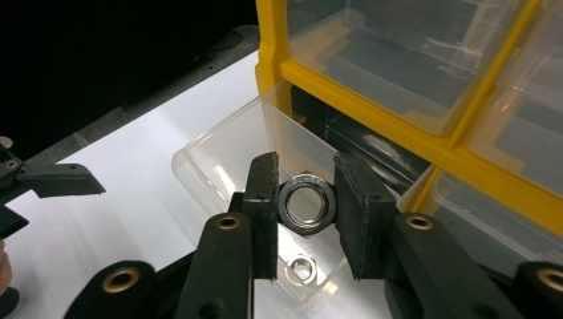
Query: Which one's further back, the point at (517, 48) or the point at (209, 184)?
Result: Of the point at (517, 48) and the point at (209, 184), the camera is farther from the point at (209, 184).
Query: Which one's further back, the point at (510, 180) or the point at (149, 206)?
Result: Of the point at (510, 180) and the point at (149, 206), the camera is farther from the point at (149, 206).
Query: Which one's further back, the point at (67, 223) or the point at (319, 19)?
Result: Of the point at (67, 223) and the point at (319, 19), the camera is farther from the point at (67, 223).
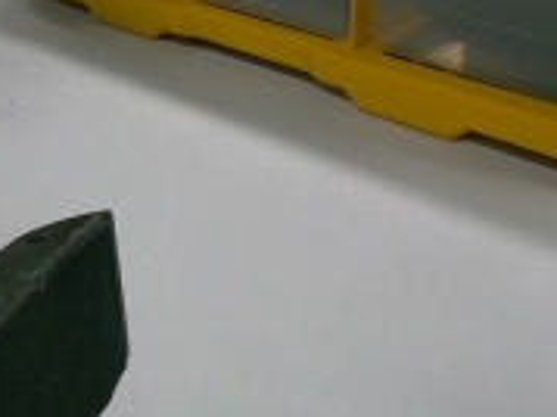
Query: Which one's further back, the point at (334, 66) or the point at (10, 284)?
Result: Of the point at (334, 66) and the point at (10, 284), the camera is farther from the point at (334, 66).
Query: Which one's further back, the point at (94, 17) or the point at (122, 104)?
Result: Of the point at (94, 17) and the point at (122, 104), the camera is farther from the point at (94, 17).
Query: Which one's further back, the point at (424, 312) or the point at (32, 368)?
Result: Of the point at (424, 312) and the point at (32, 368), the camera is farther from the point at (424, 312).
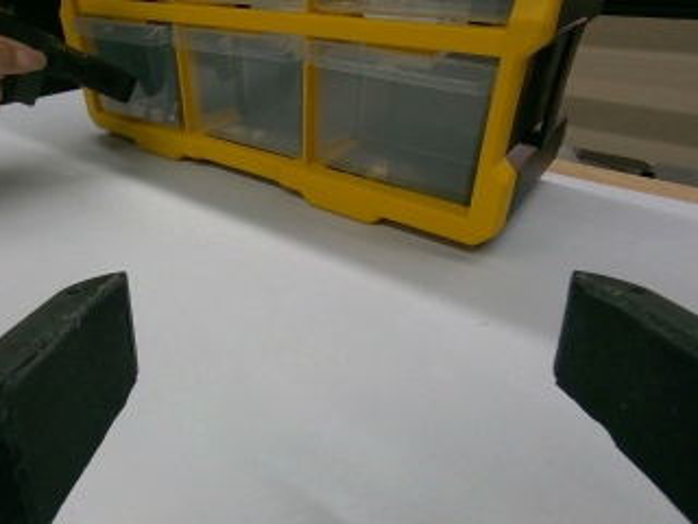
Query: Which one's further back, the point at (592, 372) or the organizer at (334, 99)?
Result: Of the point at (592, 372) and the organizer at (334, 99), the camera is farther from the organizer at (334, 99).
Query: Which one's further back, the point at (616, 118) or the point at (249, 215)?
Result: Of the point at (616, 118) and the point at (249, 215), the camera is farther from the point at (616, 118).
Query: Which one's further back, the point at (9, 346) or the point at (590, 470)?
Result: Of the point at (9, 346) and the point at (590, 470), the camera is farther from the point at (590, 470).
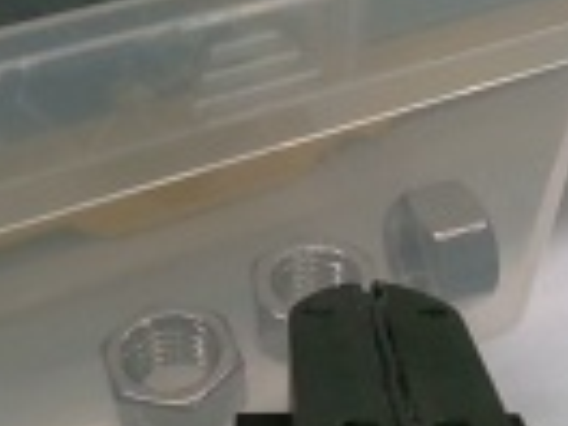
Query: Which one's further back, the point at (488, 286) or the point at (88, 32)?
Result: Of the point at (488, 286) and the point at (88, 32), the camera is farther from the point at (488, 286).
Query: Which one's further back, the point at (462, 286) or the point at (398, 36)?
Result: Of the point at (462, 286) and the point at (398, 36), the camera is farther from the point at (462, 286).
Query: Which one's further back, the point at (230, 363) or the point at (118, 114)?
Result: Of the point at (230, 363) and the point at (118, 114), the camera is farther from the point at (230, 363).
